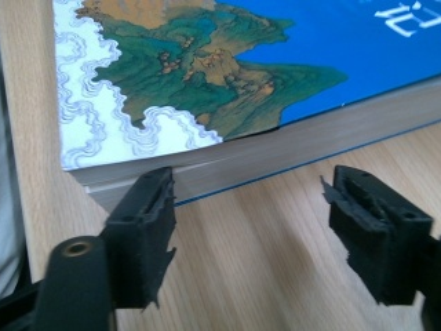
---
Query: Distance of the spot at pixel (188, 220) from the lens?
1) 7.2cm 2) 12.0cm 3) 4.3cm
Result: 2)
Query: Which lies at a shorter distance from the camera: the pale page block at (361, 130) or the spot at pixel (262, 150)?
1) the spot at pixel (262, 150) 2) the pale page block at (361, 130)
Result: 1)
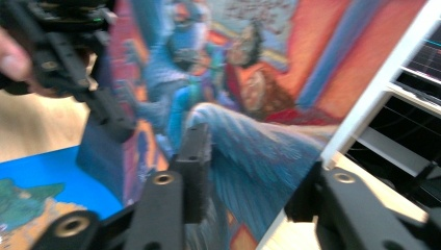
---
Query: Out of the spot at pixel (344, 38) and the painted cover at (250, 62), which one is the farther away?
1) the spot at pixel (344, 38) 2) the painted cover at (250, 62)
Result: 2)
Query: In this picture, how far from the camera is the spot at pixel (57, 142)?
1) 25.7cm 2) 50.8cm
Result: 1)
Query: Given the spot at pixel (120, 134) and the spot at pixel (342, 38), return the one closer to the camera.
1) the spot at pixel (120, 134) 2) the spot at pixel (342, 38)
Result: 2)
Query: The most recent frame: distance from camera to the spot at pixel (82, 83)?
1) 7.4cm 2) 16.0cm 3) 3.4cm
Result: 2)
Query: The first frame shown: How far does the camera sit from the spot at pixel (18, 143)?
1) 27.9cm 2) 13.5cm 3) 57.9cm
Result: 2)
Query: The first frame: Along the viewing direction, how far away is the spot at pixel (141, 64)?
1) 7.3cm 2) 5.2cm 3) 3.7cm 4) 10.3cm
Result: 4)
